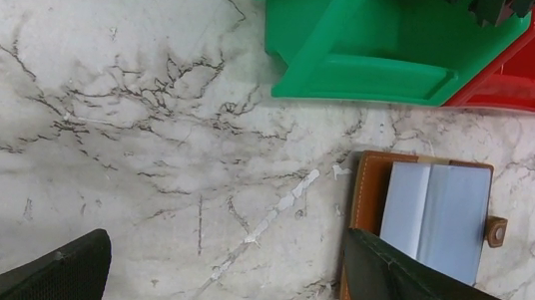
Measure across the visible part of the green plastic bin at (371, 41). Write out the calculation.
Physical size ≈ 12.2 cm
Edge pixels: (267, 13), (525, 28)
Size in the image = √((525 − 267)² + (28 − 13)²) = 258 px
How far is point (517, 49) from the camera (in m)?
0.210
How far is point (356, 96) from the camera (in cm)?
22.8
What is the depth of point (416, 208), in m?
0.300
